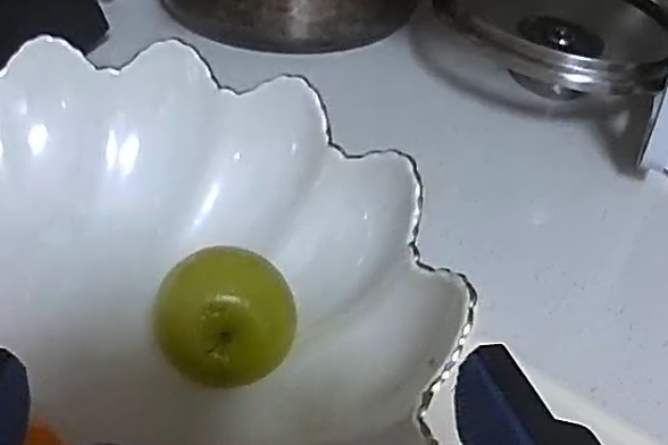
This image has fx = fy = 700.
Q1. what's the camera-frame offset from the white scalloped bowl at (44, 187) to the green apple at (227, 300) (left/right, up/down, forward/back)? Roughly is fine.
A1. 84 millimetres right / 33 millimetres down / 87 millimetres back

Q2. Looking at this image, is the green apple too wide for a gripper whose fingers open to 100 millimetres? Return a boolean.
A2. false

